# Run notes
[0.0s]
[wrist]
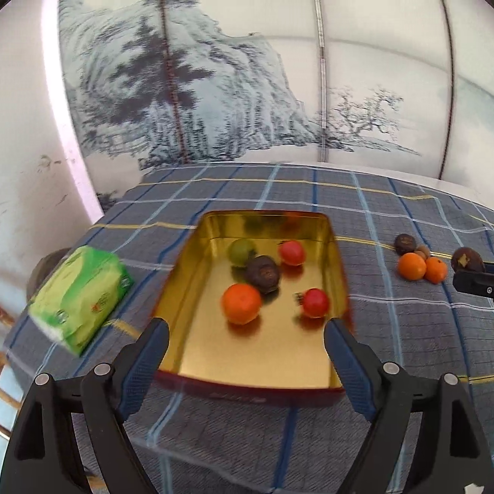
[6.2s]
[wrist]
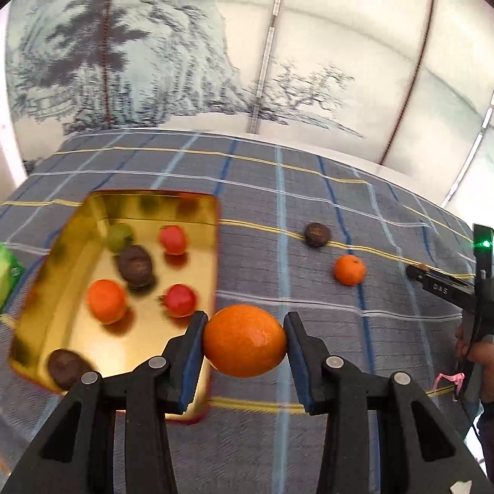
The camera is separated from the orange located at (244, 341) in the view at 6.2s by 8.9 cm.
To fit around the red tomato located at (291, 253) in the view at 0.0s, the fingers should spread 3.2 cm.
